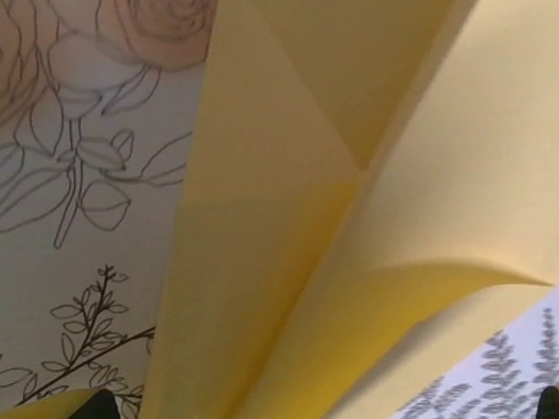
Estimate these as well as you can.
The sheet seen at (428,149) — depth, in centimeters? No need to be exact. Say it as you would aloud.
Ten centimetres
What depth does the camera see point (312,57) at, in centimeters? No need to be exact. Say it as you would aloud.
Eleven centimetres
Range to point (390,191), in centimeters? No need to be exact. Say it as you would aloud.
Ten centimetres
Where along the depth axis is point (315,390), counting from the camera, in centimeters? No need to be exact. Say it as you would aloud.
Eleven centimetres
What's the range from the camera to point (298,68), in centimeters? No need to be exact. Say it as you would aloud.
Eleven centimetres
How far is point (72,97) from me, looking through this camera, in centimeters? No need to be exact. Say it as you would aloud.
Eleven centimetres
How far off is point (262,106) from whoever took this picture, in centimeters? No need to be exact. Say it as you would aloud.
Eleven centimetres
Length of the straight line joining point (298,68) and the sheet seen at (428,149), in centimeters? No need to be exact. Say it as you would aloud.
Three centimetres
